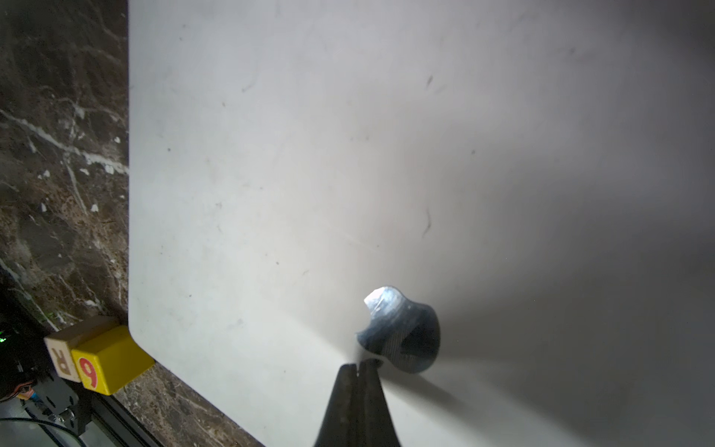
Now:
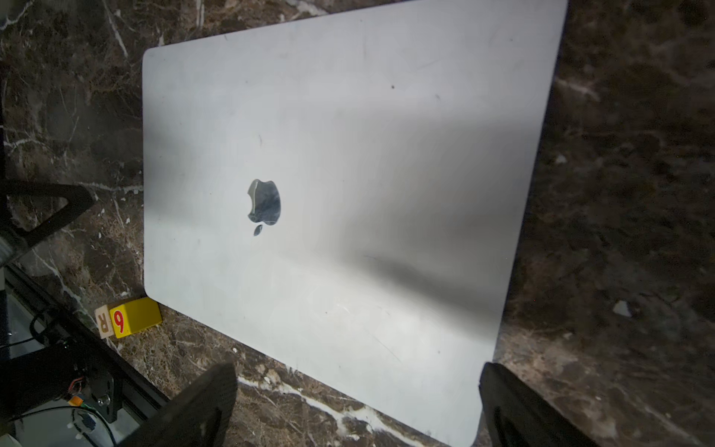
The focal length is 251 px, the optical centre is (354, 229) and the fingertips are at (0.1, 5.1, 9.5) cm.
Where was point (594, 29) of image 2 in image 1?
out of view
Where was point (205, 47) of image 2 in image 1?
out of view
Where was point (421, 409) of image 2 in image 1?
out of view
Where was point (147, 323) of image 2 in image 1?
[133, 375]
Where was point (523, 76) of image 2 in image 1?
out of view
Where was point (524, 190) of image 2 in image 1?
out of view
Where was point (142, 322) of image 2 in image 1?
[125, 375]
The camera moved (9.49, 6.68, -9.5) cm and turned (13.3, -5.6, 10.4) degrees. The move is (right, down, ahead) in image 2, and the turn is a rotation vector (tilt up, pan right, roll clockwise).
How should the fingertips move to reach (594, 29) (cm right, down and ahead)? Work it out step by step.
Match in image 1: out of view, so can't triangulate
Estimated depth ≈ 10.9 cm
Right of the camera ≈ 10.5 cm
Down from the camera ≈ -8.1 cm
From the fingertips = (right, down, depth) - fingertips = (10.5, -8.1, 10.9) - (0.1, 5.1, 9.5) = (10.4, -13.2, 1.4) cm
If I closed now, would that point be between the fingertips? no
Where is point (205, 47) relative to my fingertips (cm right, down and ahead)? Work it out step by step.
Match in image 1: out of view, so can't triangulate
Estimated depth ≈ 19.9 cm
Right of the camera ≈ -11.8 cm
Down from the camera ≈ -13.5 cm
From the fingertips = (right, down, depth) - fingertips = (-11.8, -13.5, 19.9) - (0.1, 5.1, 9.5) = (-11.9, -18.6, 10.4) cm
If I closed now, would that point be between the fingertips? no
